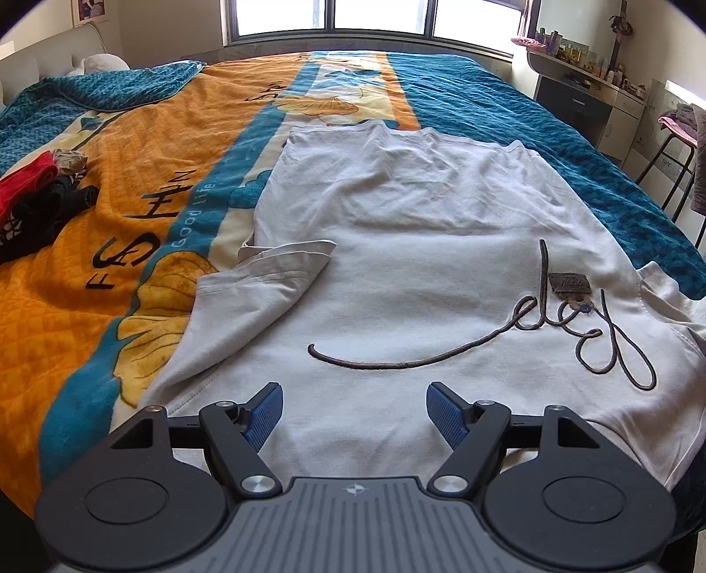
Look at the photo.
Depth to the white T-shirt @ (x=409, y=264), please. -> 27.6 centimeters
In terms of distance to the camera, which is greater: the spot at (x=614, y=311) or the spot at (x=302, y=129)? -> the spot at (x=302, y=129)
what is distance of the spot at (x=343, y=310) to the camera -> 24.2 centimeters
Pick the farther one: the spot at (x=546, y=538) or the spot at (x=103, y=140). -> the spot at (x=103, y=140)
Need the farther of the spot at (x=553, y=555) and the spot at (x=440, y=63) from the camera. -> the spot at (x=440, y=63)
